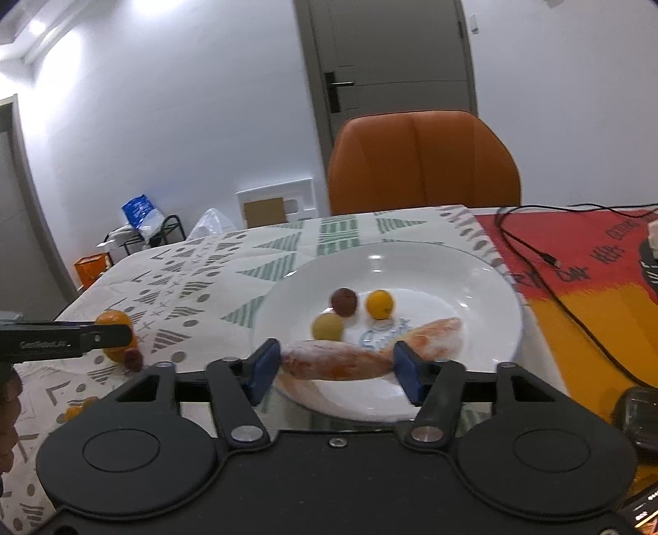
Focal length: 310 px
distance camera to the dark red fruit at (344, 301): 0.262 m
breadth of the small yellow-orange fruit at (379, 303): 0.025 m
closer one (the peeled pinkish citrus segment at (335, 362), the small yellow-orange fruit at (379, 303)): the peeled pinkish citrus segment
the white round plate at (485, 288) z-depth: 0.230 m
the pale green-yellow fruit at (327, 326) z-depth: 0.232 m
